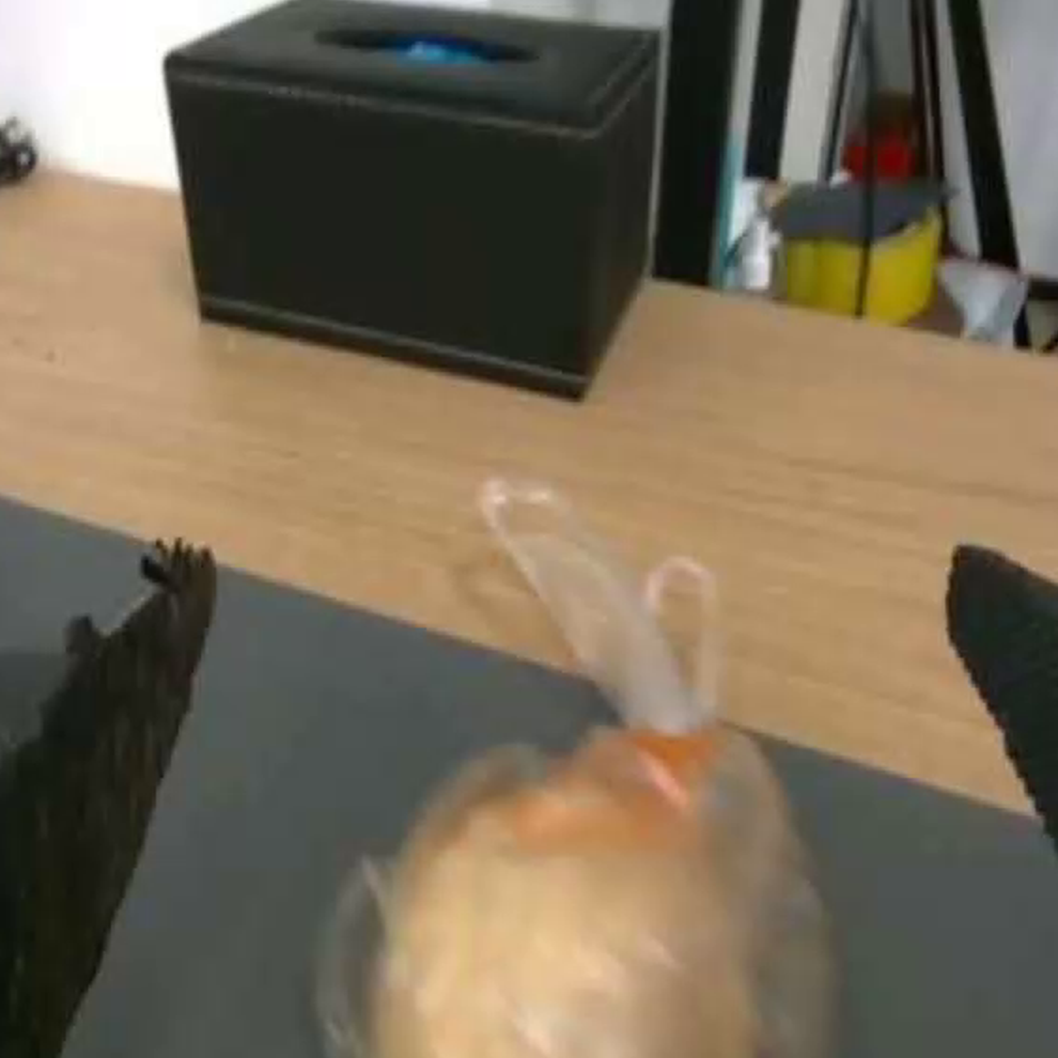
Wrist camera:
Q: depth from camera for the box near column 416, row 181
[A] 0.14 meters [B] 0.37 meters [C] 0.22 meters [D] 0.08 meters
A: [B] 0.37 meters
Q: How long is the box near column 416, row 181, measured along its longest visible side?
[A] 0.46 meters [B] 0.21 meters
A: [B] 0.21 meters
